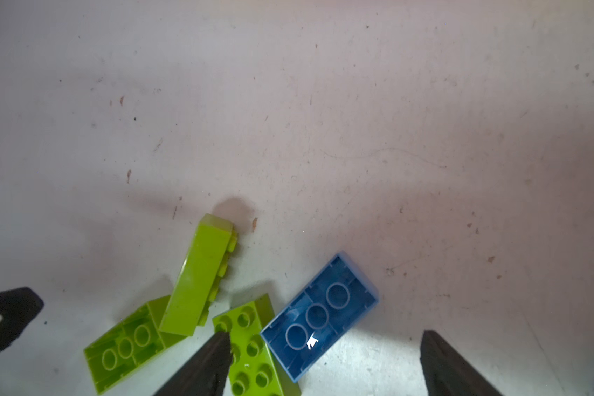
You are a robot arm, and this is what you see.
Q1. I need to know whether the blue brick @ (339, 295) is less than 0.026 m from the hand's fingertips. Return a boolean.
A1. False

